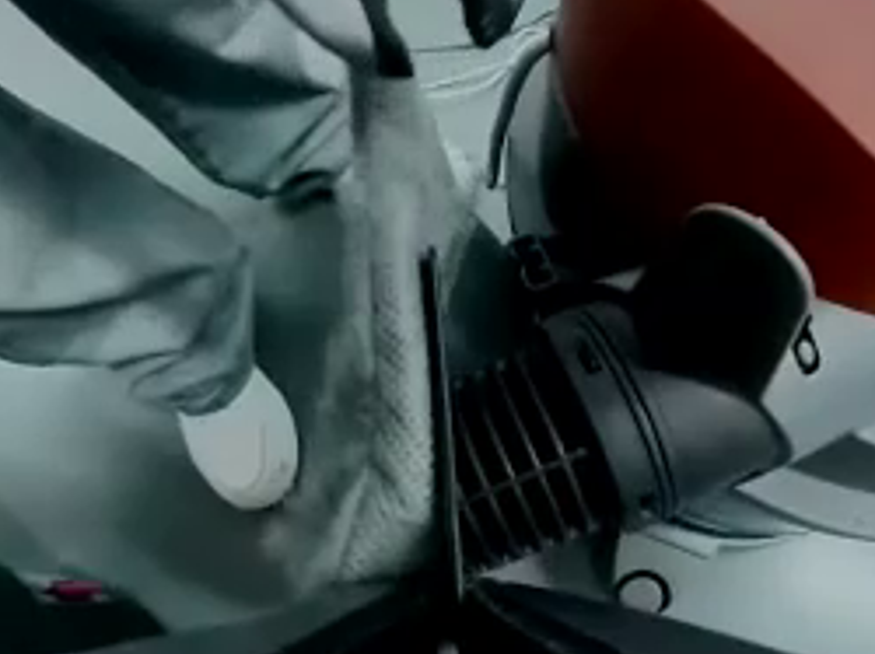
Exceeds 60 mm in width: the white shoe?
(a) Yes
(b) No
a

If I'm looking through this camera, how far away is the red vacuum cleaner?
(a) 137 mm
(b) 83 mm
b

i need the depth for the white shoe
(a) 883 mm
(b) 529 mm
b

